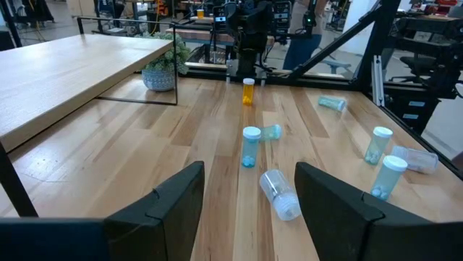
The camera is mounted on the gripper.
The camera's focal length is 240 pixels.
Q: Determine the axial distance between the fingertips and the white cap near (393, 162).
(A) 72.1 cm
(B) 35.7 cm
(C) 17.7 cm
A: C
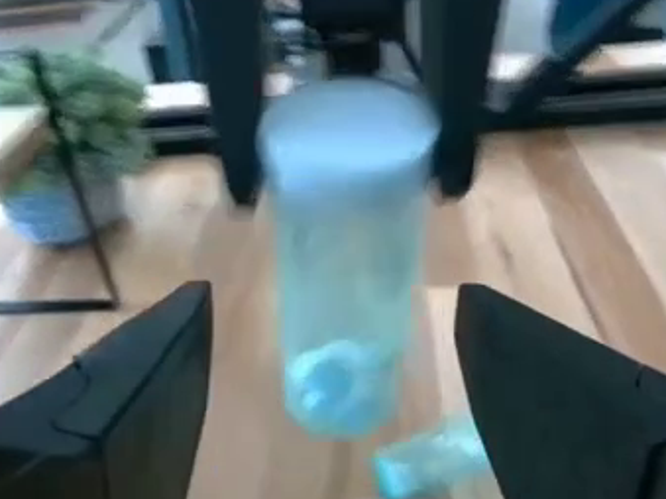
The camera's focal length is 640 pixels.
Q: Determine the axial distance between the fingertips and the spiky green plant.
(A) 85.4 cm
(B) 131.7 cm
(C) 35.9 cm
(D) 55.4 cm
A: C
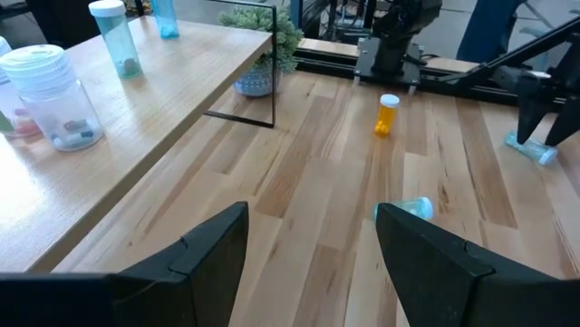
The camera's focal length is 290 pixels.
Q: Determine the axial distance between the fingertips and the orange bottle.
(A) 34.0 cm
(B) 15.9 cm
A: A
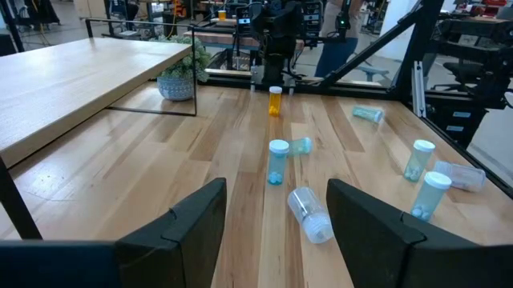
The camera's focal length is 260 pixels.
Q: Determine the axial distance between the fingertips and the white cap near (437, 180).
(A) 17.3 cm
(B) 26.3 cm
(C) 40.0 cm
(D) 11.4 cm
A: A
